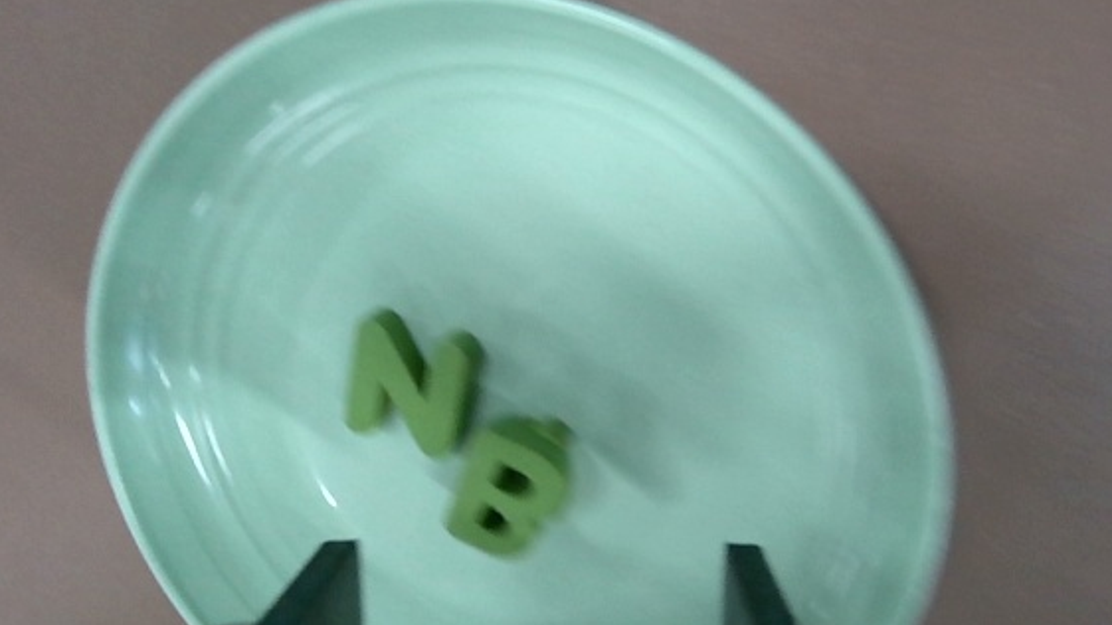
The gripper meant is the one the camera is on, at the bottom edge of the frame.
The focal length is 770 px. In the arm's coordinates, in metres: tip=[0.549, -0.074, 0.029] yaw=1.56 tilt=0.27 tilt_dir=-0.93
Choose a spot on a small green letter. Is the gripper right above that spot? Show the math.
Small green letter: pixel (513, 487)
Where the gripper would land: (575, 519)
Gap right in the picture ≈ -0.010 m
Gap up in the picture ≈ 0.016 m
Picture right, in the arm's axes = (cos(yaw), sin(yaw)) = (cos(1.56), sin(1.56)) = (0.011, 1.000)
Picture up, in the arm's axes = (-sin(yaw), cos(yaw)) = (-1.000, 0.011)
Move = gap right × picture right + gap up × picture up = -0.010 × (0.011, 1.000) + 0.016 × (-1.000, 0.011) = (-0.016, -0.010) m
Target = tip + move = (0.549, -0.074) + (-0.016, -0.010) = (0.533, -0.084) m
Length of the move = √((-0.016)² + (-0.010)²) = 0.019 m
Lined up (within 0.02 m)? 0.019 < 0.02, so yes
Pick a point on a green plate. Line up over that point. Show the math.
Green plate: pixel (513, 167)
Where the gripper would land: (575, 519)
Gap right in the picture ≈ -0.012 m
Gap up in the picture ≈ 0.089 m
Picture right, in the arm's axes = (cos(yaw), sin(yaw)) = (cos(1.56), sin(1.56)) = (0.011, 1.000)
Picture up, in the arm's axes = (-sin(yaw), cos(yaw)) = (-1.000, 0.011)
Move = gap right × picture right + gap up × picture up = -0.012 × (0.011, 1.000) + 0.089 × (-1.000, 0.011) = (-0.089, -0.011) m
Target = tip + move = (0.549, -0.074) + (-0.089, -0.011) = (0.460, -0.085) m
Length of the move = √((-0.089)² + (-0.011)²) = 0.090 m
Already lined up (within 0.02 m)? 0.090 ≥ 0.02, so no
